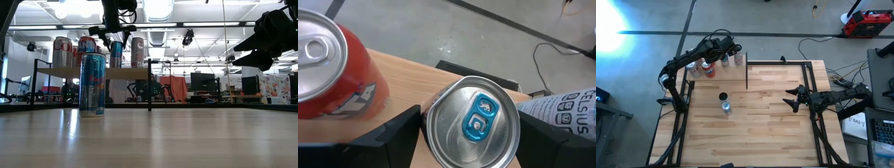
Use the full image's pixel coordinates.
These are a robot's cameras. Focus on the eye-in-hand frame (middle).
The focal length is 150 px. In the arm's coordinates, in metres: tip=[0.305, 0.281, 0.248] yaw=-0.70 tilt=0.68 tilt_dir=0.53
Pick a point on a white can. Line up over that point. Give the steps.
White can: pixel (563, 109)
Going straight down, the gripper lands at: (462, 111)
Error right in the picture ≈ 0.061 m
Error up in the picture ≈ -0.001 m
Picture right, in the arm's axes = (cos(yaw), sin(yaw)) = (cos(-0.70), sin(-0.70)) = (0.765, -0.644)
Picture up, in the arm's axes = (-sin(yaw), cos(yaw)) = (0.644, 0.765)
Move = error right × picture right + error up × picture up = 0.061 × (0.765, -0.644) + (-0.001) × (0.644, 0.765) = (0.046, -0.040) m
Goal = tip + move = (0.305, 0.281) + (0.046, -0.040) = (0.351, 0.241) m
Distance to move = √(0.046² + (-0.040)²) = 0.061 m
Lined up already (within 0.02 m)? 0.061 ≥ 0.02, so no
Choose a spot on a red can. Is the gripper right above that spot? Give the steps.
Red can: pixel (330, 70)
Going straight down, the gripper lands at: (462, 111)
Error right in the picture ≈ -0.080 m
Error up in the picture ≈ 0.019 m
Picture right, in the arm's axes = (cos(yaw), sin(yaw)) = (cos(-0.70), sin(-0.70)) = (0.765, -0.644)
Picture up, in the arm's axes = (-sin(yaw), cos(yaw)) = (0.644, 0.765)
Move = error right × picture right + error up × picture up = -0.080 × (0.765, -0.644) + 0.019 × (0.644, 0.765) = (-0.049, 0.066) m
Goal = tip + move = (0.305, 0.281) + (-0.049, 0.066) = (0.256, 0.347) m
Distance to move = √((-0.049)² + 0.066²) = 0.082 m
Lined up (within 0.02 m)? 0.082 ≥ 0.02, so no
